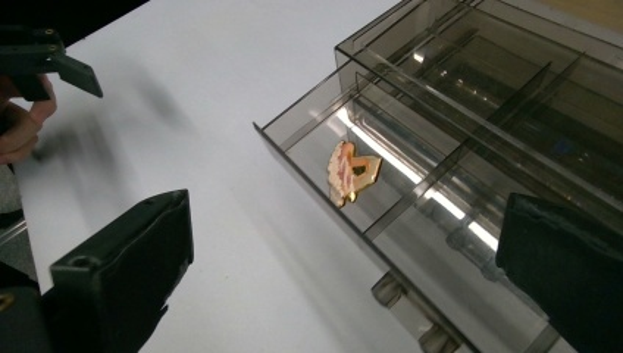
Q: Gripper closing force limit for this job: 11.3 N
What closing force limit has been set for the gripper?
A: 11.3 N
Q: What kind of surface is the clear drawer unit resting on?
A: It is resting on a plain white tabletop.
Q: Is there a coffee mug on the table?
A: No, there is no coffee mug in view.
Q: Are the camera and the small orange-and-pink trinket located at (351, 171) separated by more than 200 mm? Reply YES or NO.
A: NO
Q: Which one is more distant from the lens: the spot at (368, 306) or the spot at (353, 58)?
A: spot at (368, 306)
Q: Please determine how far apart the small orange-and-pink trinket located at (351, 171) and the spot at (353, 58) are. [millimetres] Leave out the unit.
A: 61
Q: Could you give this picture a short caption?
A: Small trinket in an open transparent drawer
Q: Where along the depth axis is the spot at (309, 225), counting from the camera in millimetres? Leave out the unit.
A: 243
